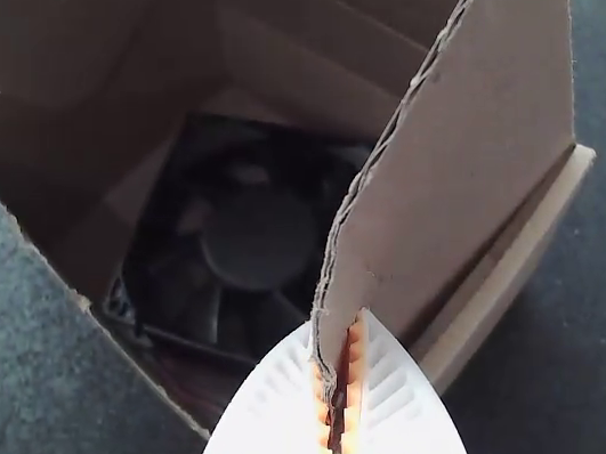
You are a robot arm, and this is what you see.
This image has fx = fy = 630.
Relative to the surface at (605, 403), the surface at (248, 97) is further back by 0.076 meters.
Looking through the camera, the cooling fan at (241, 251) is about 0.244 meters away.
As for the surface at (104, 211) and the surface at (538, 220), the farther away is the surface at (104, 211).
From the lens, the surface at (220, 325) is about 0.231 meters away.
The estimated depth of the surface at (126, 163) from the camera is 0.272 meters.
